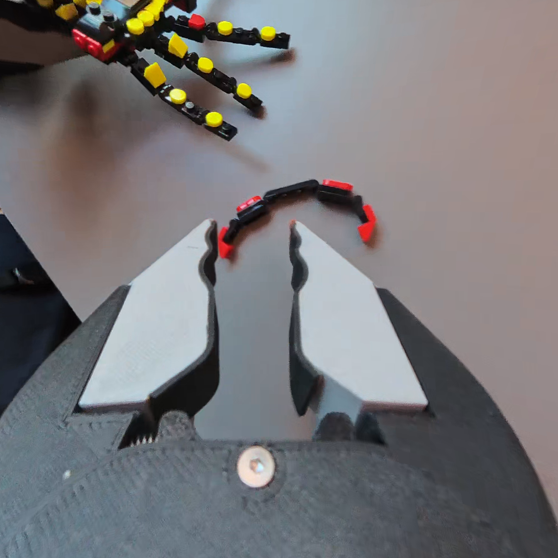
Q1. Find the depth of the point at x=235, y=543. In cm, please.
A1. 4.5 centimetres

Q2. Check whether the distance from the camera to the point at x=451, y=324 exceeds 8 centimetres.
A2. Yes

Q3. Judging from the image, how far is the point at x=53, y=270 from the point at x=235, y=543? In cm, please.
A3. 24.3 centimetres

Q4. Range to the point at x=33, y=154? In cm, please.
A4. 22.2 centimetres

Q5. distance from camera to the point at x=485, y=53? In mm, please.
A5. 145 millimetres

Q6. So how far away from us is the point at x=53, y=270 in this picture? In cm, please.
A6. 21.9 centimetres

